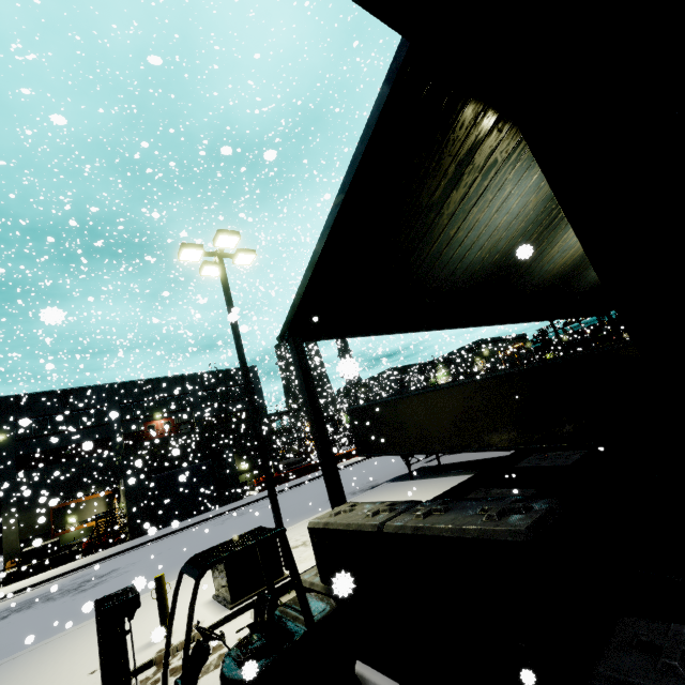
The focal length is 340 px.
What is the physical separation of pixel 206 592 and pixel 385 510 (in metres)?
7.60

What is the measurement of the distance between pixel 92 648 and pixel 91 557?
21.1 meters

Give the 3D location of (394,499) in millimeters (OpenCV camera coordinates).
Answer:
(2033, 6141, 13414)

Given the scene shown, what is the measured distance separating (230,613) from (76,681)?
9.32 ft

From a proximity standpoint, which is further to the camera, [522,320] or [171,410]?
[171,410]

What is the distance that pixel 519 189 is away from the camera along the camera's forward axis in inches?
312

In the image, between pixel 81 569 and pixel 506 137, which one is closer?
pixel 506 137

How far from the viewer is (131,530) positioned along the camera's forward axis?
26484mm

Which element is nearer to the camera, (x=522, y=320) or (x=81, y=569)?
(x=522, y=320)

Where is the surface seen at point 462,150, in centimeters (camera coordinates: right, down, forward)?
(219, -349, 623)

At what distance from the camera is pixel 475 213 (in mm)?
7777

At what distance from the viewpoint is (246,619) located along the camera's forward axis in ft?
24.0

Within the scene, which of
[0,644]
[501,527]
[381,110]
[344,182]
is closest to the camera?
[501,527]

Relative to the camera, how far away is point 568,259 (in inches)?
489

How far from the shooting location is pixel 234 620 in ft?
24.4

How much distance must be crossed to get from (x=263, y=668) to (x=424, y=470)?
15.4m

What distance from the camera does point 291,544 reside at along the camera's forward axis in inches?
452

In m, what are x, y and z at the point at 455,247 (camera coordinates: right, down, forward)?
(2.76, -2.32, 8.38)

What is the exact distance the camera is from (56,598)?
15422mm

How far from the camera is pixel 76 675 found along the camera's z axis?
6766 millimetres

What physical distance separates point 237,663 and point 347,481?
21.9 m

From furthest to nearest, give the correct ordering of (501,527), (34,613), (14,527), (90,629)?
(14,527), (34,613), (90,629), (501,527)

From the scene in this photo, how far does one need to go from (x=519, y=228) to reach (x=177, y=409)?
39622 mm
